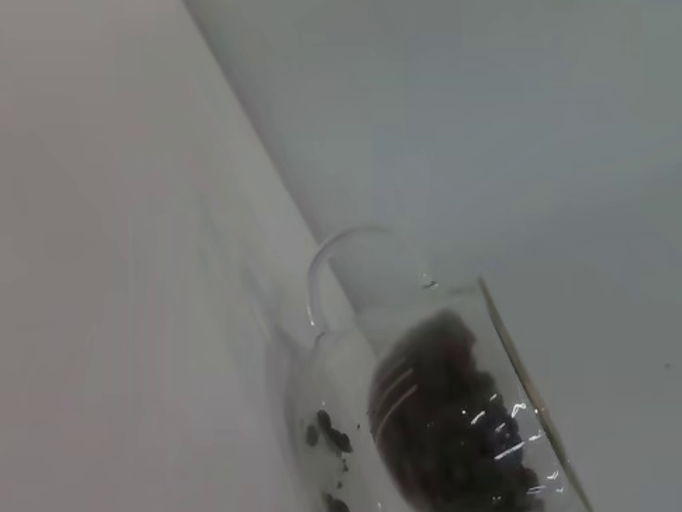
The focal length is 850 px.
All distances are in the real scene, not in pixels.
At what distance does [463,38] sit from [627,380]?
0.231 m

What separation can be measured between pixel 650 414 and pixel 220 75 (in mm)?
330

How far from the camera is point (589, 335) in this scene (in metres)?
0.516

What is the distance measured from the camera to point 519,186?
0.487m

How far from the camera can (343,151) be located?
18.99 inches

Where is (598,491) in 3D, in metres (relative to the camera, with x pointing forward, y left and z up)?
(0.546, -0.166, -0.152)

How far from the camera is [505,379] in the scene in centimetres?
52.8

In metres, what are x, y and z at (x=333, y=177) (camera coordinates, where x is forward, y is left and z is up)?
(0.487, 0.004, 0.044)

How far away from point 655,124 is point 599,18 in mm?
67

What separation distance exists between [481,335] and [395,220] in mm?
91

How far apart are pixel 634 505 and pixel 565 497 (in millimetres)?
45

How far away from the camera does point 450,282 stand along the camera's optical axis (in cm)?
50.6

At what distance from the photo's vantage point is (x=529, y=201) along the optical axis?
19.29 inches

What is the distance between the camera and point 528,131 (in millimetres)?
477

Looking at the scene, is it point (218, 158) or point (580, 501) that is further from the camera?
point (580, 501)

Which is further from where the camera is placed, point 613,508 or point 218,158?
point 613,508

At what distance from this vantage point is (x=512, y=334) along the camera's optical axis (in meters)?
0.516

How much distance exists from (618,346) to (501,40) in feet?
0.648

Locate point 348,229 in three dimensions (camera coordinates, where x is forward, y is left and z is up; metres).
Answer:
(0.496, -0.004, 0.015)

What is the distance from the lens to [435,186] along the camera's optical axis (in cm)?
48.7
